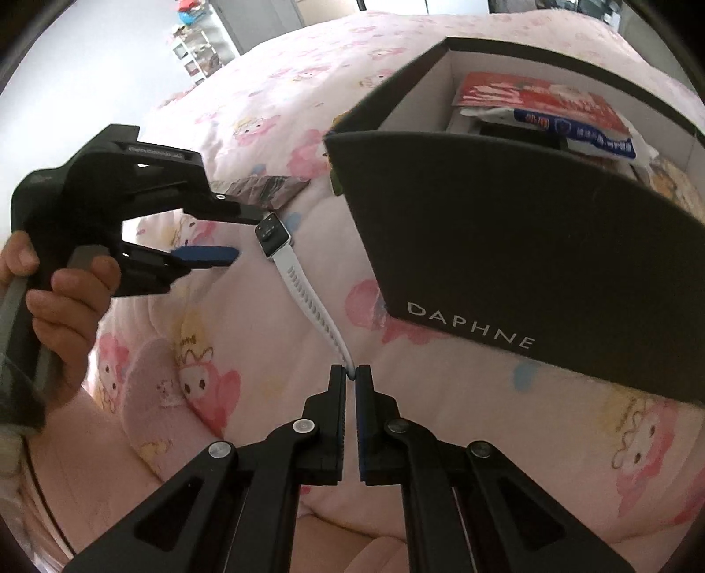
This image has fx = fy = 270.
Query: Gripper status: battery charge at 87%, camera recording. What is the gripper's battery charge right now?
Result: The battery charge is at 87%.
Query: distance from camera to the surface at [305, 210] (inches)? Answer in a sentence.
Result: The surface at [305, 210] lies at roughly 8.0 inches from the camera.
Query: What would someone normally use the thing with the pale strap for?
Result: It is worn on the wrist to tell the time.
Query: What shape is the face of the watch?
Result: Square with rounded corners
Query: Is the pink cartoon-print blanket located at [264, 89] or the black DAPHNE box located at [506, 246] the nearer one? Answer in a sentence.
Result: Of the pink cartoon-print blanket located at [264, 89] and the black DAPHNE box located at [506, 246], the lower depth value goes to the black DAPHNE box.
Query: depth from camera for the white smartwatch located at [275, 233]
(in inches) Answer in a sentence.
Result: From where the picture was taken, the white smartwatch located at [275, 233] is about 7.5 inches away.
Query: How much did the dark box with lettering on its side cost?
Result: The photo can't tell me what the box cost.
